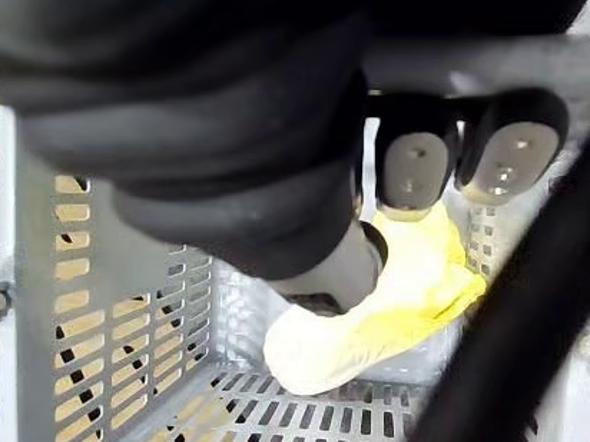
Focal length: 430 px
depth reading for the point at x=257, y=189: 6.3 cm
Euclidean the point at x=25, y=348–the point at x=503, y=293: 24.1 cm
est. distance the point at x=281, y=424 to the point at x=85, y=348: 14.5 cm
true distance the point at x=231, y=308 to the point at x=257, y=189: 36.9 cm
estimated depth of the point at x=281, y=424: 31.7 cm
